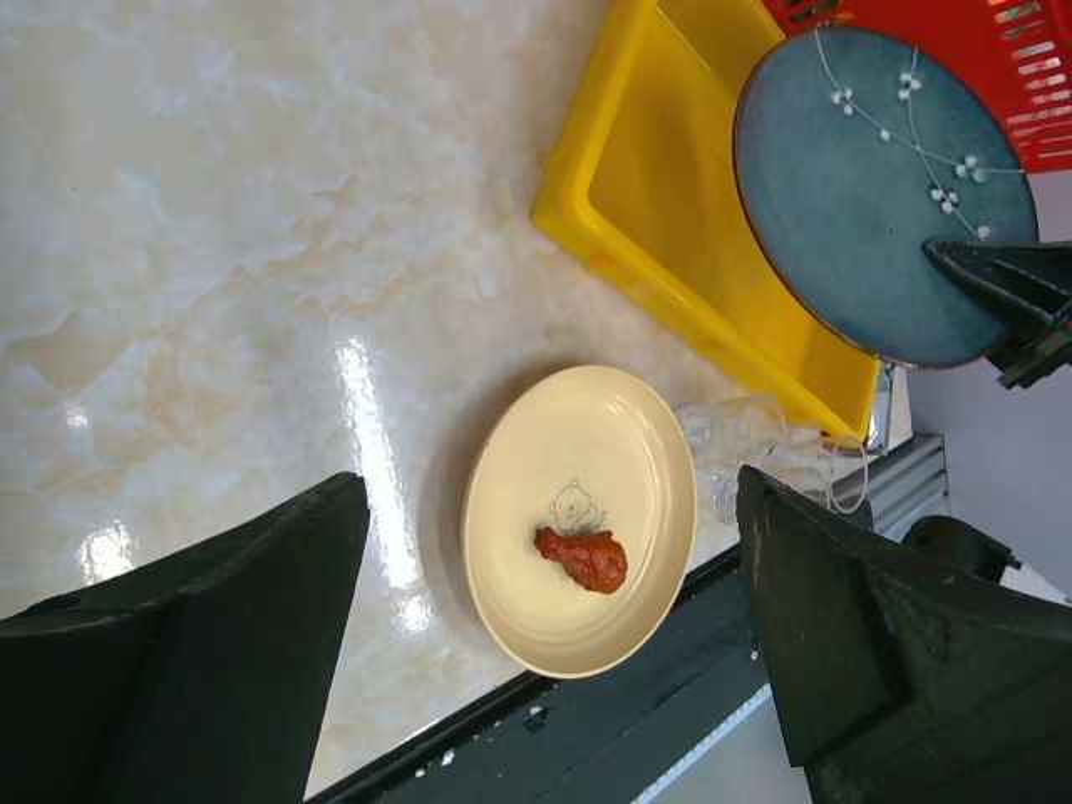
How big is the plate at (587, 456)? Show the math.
Actual span ≈ 19.6 cm
Edges: (541, 672), (616, 371)
Span in pixels = √((616 - 541)² + (672 - 371)²) = 310 px
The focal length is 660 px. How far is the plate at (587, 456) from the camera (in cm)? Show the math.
Depth = focal length × actual span / span in pixels = 660 × 19.6 / 310 = 41.7 cm
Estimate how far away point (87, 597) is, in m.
0.080
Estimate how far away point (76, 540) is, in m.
0.275
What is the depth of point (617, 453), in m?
0.461
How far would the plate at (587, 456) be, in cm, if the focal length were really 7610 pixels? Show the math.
Depth = focal length × actual span / span in pixels = 7610 × 19.6 / 310 = 481.1 cm
